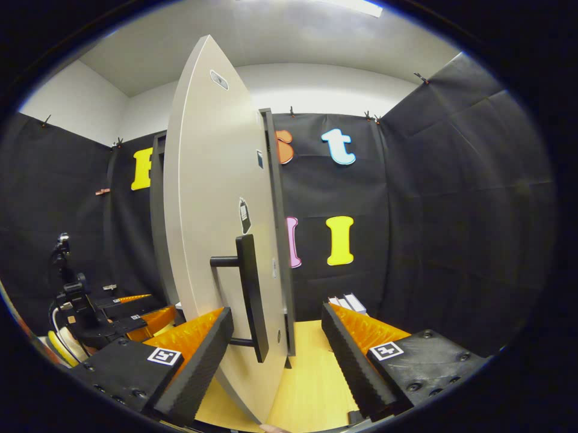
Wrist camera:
Relative to the spot at (165, 342), how far back does the spot at (129, 150) sit?
A) 40.3 centimetres B) 20.4 centimetres C) 79.6 centimetres D) 157.1 centimetres
=> C) 79.6 centimetres
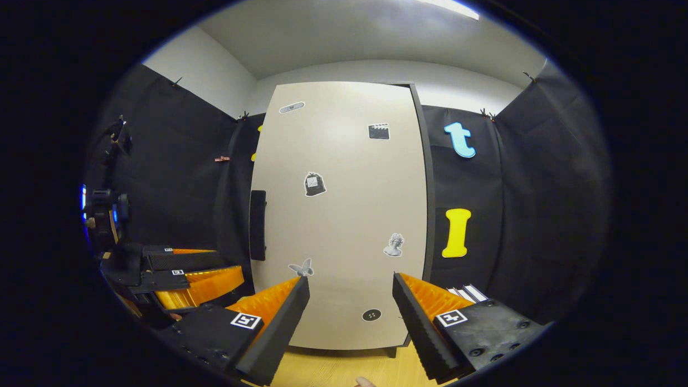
Relative to the spot at (287, 202), how far back does the spot at (233, 220) sit?
A) 61.0 centimetres B) 109.4 centimetres
=> A) 61.0 centimetres
